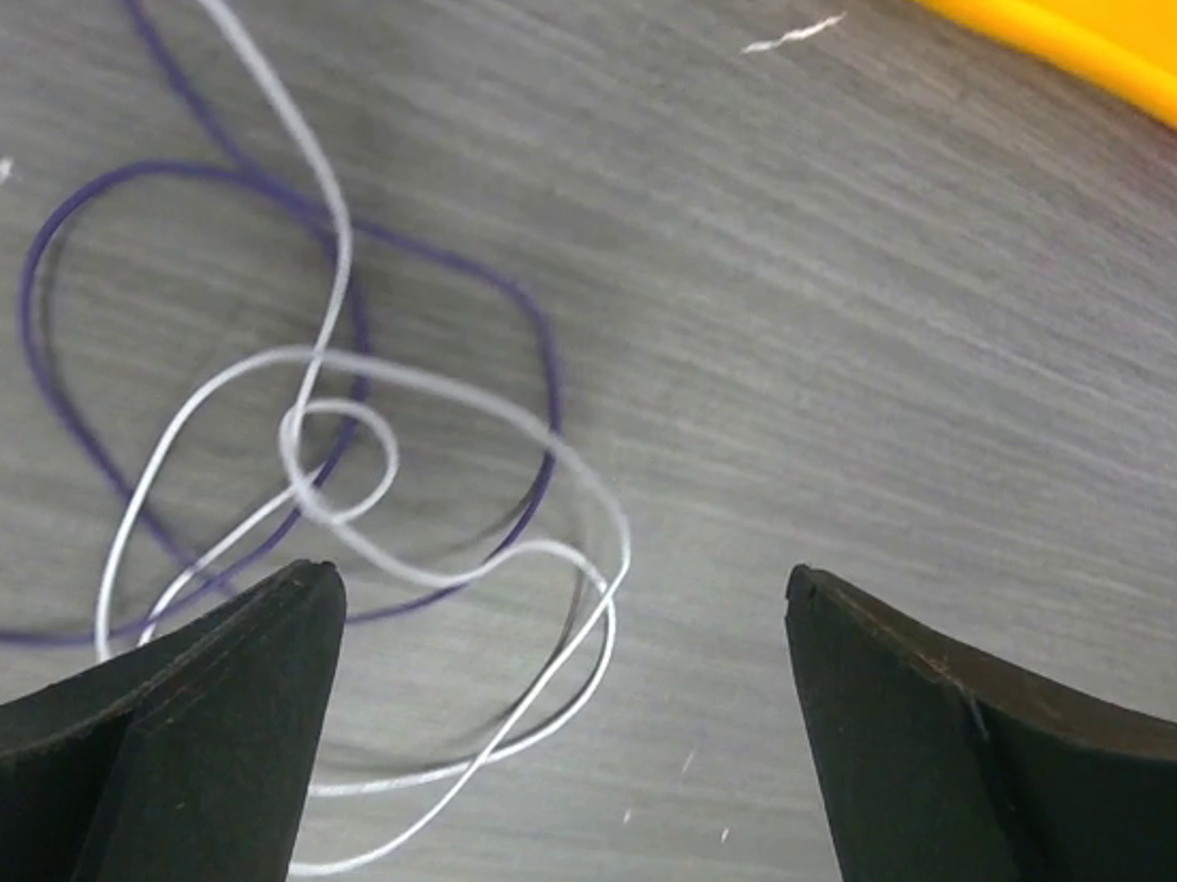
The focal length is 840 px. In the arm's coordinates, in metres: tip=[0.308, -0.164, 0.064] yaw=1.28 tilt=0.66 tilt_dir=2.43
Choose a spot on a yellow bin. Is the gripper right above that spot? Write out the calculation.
Yellow bin: at (1169, 37)
Where the gripper would land: (498, 505)
Offset right in the image ~ 0.128 m
Offset up in the image ~ 0.100 m
Image right, in the arm's axes = (cos(yaw), sin(yaw)) = (cos(1.28), sin(1.28)) = (0.287, 0.958)
Image up, in the arm's axes = (-sin(yaw), cos(yaw)) = (-0.958, 0.287)
Move = offset right * image right + offset up * image up = 0.128 * (0.287, 0.958) + 0.100 * (-0.958, 0.287) = (-0.059, 0.151) m
Target = tip + move = (0.308, -0.164) + (-0.059, 0.151) = (0.249, -0.013) m
Length of the move = sqrt((-0.059)**2 + 0.151**2) = 0.162 m
Lined up (within 0.02 m)? 0.162 >= 0.02, so no
